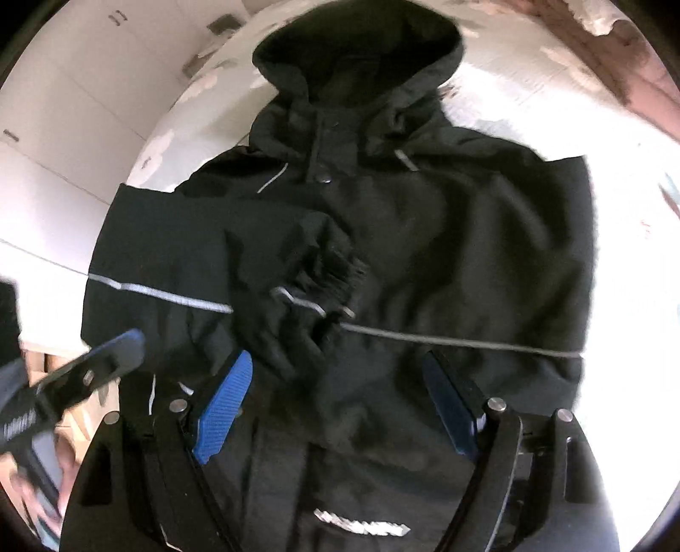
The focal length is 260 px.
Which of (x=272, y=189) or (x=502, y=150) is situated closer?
(x=502, y=150)

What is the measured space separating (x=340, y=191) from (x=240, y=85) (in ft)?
1.322

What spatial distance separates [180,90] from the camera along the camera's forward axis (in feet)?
1.721

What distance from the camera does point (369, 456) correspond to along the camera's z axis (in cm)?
15.4

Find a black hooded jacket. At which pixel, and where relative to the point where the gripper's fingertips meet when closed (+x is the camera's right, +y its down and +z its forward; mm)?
(446,238), offset (78, -70, 50)

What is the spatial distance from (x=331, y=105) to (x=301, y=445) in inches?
12.75

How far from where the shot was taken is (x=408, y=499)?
0.135 metres

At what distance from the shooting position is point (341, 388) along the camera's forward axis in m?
0.175

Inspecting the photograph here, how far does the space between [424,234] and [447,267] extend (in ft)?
0.102

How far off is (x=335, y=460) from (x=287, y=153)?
28.4 cm

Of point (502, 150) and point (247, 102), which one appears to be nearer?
point (502, 150)

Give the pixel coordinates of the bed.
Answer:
(510, 85)

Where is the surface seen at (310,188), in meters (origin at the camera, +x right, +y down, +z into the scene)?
(-0.026, -0.086, 0.224)

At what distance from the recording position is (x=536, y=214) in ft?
0.526

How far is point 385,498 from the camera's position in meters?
0.139

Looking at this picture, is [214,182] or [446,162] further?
[214,182]

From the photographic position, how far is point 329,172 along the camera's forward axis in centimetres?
22.5

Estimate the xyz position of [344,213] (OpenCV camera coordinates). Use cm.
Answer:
(0.4, -5.8, 21.0)

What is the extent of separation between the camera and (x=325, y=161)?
0.228 meters
